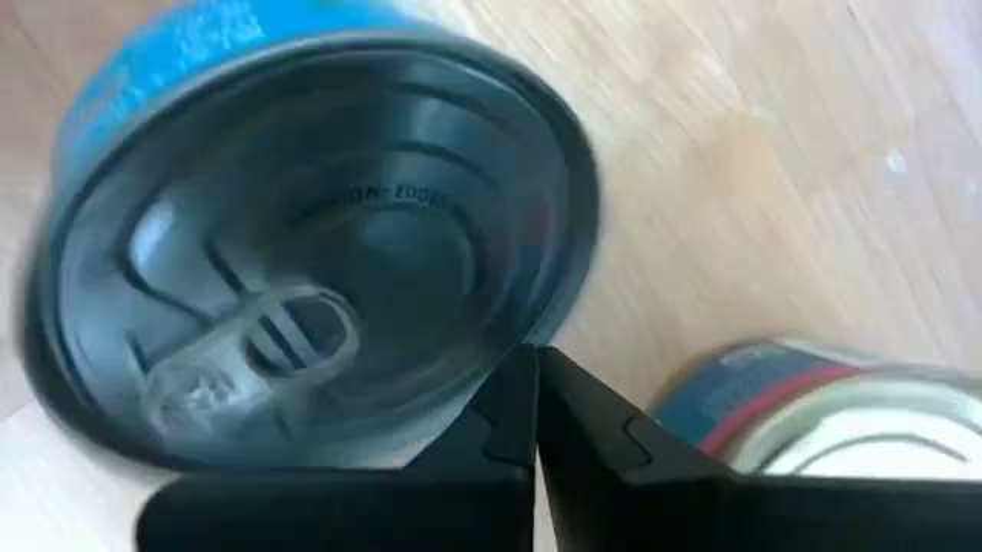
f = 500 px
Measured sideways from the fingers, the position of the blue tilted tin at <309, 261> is 5.7 cm to the left.
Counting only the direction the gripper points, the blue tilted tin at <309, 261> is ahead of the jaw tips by 2.1 cm.
